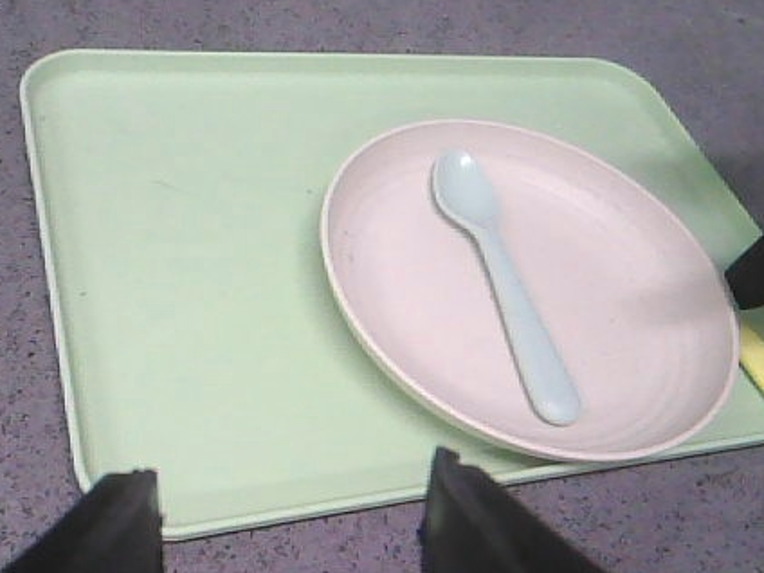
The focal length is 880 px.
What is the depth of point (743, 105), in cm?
58.6
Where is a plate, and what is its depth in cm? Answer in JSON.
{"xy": [633, 300], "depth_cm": 43.7}
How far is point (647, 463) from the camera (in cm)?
38.6
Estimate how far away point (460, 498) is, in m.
0.11
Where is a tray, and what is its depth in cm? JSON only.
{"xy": [215, 368], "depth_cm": 36.6}
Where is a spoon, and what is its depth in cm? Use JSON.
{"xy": [463, 191], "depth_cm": 44.8}
